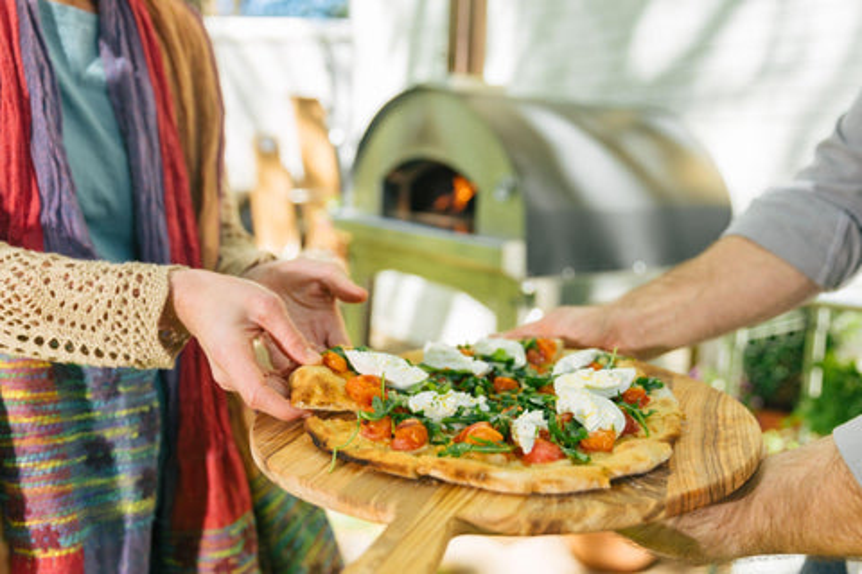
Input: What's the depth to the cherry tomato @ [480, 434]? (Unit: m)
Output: Approx. 0.944 m
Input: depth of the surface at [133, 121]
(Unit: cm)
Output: Approx. 108.2 cm
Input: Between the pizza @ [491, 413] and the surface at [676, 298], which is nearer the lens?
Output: The pizza @ [491, 413]
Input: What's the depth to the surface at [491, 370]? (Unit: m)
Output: Approx. 1.124 m
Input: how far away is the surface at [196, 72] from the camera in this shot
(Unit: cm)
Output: Approx. 116.0 cm
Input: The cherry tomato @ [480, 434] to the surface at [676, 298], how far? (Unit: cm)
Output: Approx. 36.2 cm
